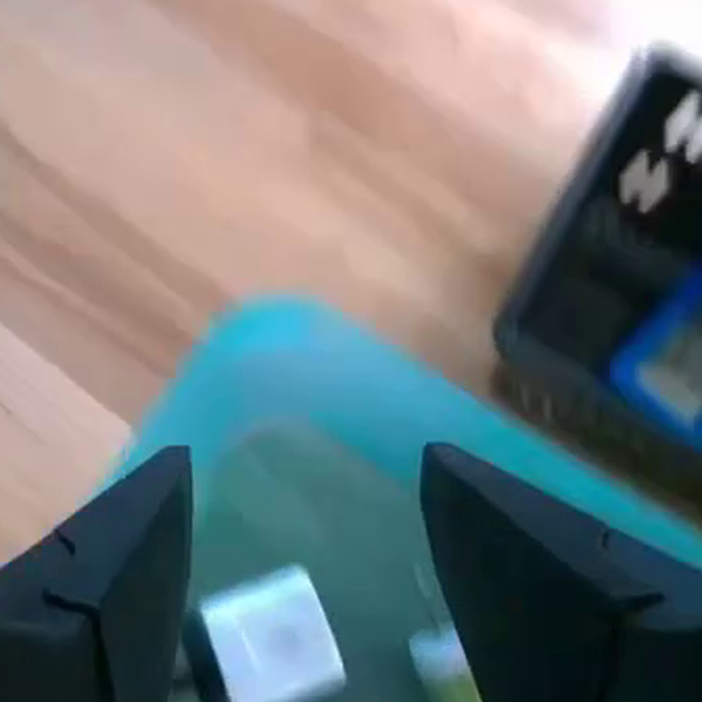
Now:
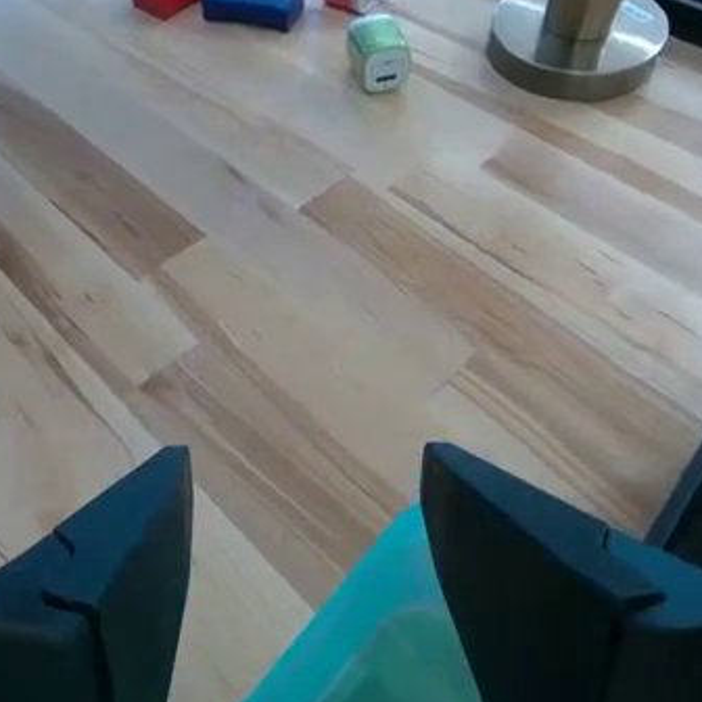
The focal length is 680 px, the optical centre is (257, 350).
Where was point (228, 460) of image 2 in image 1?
[31, 286]
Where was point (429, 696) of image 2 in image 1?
[277, 510]
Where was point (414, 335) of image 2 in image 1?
[240, 110]
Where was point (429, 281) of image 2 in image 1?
[254, 41]
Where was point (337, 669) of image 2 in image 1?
hidden
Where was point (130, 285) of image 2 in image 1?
out of view
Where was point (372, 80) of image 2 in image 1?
out of view
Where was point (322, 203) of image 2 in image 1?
out of view
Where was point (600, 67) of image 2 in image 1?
out of view
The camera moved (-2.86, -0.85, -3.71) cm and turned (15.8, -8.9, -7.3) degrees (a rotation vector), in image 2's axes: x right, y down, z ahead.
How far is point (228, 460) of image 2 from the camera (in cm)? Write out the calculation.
Same point in image 1: (31, 286)
Lens distortion: small
With the camera's turn undone = (31, 286) rotated by (-15.8, 8.9, 7.3) degrees = (140, 453)
Disparity in x = 140 - 228 = -88 px
Pixels from centre = 140 - 257 = -117 px
Depth = (focal length · move right - pixels from centre · move ahead) / disparity = (680 · (-2.86) - (-117) · (-3.71)) / (-88) = (-1944.8 - 434.07) / (-88) = -2378.87 / (-88) = 27.0 cm
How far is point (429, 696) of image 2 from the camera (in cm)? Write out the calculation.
Same point in image 1: (277, 510)
Lens distortion: small
With the camera's turn undone = (277, 510) rotated by (-15.8, 8.9, 7.3) degrees = (357, 741)
Disparity in x = 357 - 429 = -72 px
Pixels from centre = 357 - 257 = 100 px
Depth = (focal length · move right - pixels from centre · move ahead) / disparity = (680 · (-2.86) - 100 · (-3.71)) / (-72) = (-1944.8 - (-371)) / (-72) = -1573.8 / (-72) = 21.9 cm
